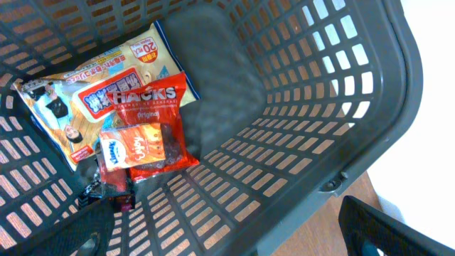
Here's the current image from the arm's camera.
Query: Compute the distance along the gripper's forward axis from the finger tips to the small orange packet @ x=131, y=145.
Result: ~18.1 cm
Query: After going 40 cm forward, am I still short of the pale packet @ x=79, y=93? (Y/N)
Result: N
Query: to reach the pale packet @ x=79, y=93 do the jaws go right? (Y/N)
Result: N
Query: With respect to the gripper, is the small orange packet @ x=131, y=145 located on the left or on the right?
Result: left
Query: How far past the fingertips, in the pointing direction, is the red bag @ x=153, y=107?
Result: ~24.3 cm
Query: Which direction and how far sideways to align the fingertips with the red bag @ x=153, y=107?
Result: left: 10.9 cm
